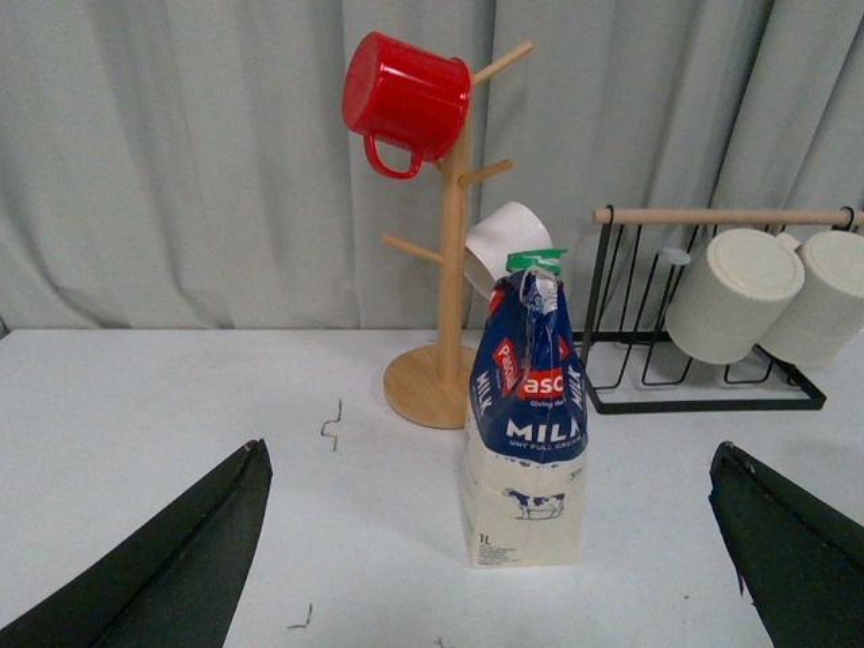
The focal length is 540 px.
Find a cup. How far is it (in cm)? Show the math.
Position in the image: (407, 95)
Edge pixels: (343, 91), (459, 129)
Apparent size = √((459 − 343)² + (129 − 91)²) = 122 px
Actual size ≈ 8.8 cm
Depth = focal length × actual size ÷ apparent size = 540 × 8.8 ÷ 122 = 39.0 cm
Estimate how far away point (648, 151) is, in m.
0.53
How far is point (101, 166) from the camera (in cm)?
49.3
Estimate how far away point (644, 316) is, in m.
0.62
